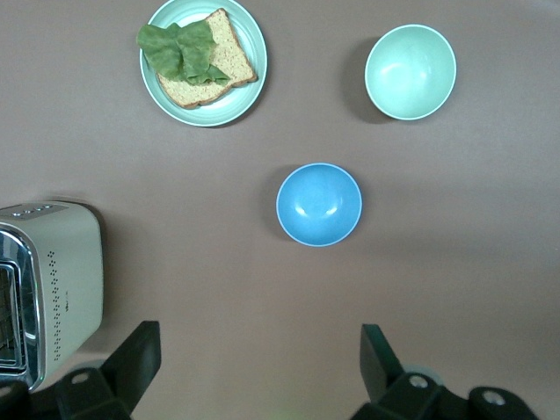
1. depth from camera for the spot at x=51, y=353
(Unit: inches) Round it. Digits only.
19
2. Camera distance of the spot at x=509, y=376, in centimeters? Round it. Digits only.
64
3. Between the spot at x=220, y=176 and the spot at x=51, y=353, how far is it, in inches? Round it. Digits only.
14
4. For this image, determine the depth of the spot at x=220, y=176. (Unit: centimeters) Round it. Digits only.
59
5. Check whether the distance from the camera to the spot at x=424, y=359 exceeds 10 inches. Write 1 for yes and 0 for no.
1
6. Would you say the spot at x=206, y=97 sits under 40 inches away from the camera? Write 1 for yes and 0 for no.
1
